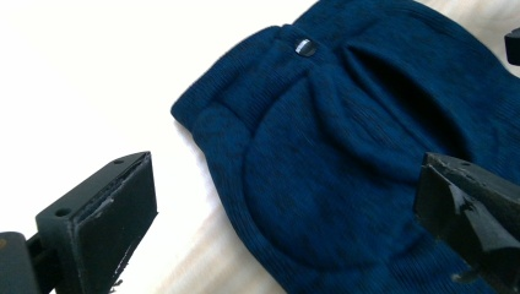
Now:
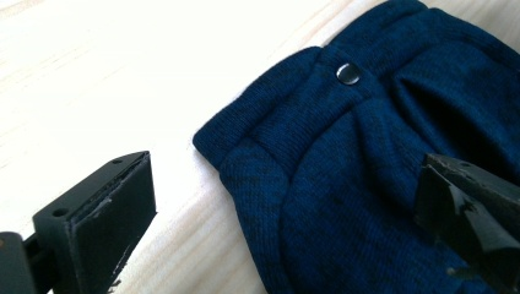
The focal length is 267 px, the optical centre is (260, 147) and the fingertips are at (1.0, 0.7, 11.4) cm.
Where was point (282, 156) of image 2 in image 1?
[244, 113]
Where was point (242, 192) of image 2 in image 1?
[210, 145]
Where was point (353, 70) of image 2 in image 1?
[311, 45]
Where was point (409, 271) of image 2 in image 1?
[360, 208]
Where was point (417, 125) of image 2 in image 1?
[365, 86]
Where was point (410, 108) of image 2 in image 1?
[358, 71]
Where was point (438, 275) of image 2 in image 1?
[387, 212]
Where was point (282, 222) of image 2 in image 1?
[245, 168]
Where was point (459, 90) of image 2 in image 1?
[400, 53]
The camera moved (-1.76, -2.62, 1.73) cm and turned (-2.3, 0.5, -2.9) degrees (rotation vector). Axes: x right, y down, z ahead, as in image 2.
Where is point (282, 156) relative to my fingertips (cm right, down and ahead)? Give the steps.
Same point in image 1: (244, 113)
Lens distortion: small
With the camera's turn undone = (244, 113) rotated by (2.3, -0.5, 2.9) degrees = (244, 101)
Disparity in y = 101 - 156 = -55 px
Pixels from centre = 101 - 147 = -46 px
Depth = (focal length × move down - pixels from centre × move ahead) / disparity = (267 × (-2.62) - (-46) × 1.73) / (-55) = (-699.54 - (-79.58)) / (-55) = -619.96 / (-55) = 11.3 cm
Right of the camera = (x - centre x) × depth / focal length = (282 - 260) × 11.3 / 267 = 0.9 cm
Down from the camera = (y - centre y) × depth / focal length = (156 - 147) × 11.3 / 267 = 0.4 cm
Offset = (right, down, depth) - fingertips = (0.9, 0.4, 11.3) - (1.0, 0.7, 11.4) = (-0.1, -0.3, -0.1) cm
Between the fingers? yes
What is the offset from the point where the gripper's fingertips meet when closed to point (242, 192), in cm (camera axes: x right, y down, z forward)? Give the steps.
Same point in image 1: (210, 145)
Lens distortion: small
With the camera's turn undone = (210, 145) rotated by (2.3, -0.5, 2.9) degrees = (208, 132)
Disparity in y = 132 - 192 = -60 px
Pixels from centre = 132 - 147 = -15 px
Depth = (focal length × move down - pixels from centre × move ahead) / disparity = (267 × (-2.62) - (-15) × 1.73) / (-60) = (-699.54 - (-25.95)) / (-60) = -673.59 / (-60) = 11.2 cm
Right of the camera = (x - centre x) × depth / focal length = (242 - 260) × 11.2 / 267 = -0.8 cm
Down from the camera = (y - centre y) × depth / focal length = (192 - 147) × 11.2 / 267 = 1.9 cm
Offset = (right, down, depth) - fingertips = (-0.8, 1.9, 11.2) - (1.0, 0.7, 11.4) = (-1.8, 1.2, -0.2) cm
Between the fingers? maybe
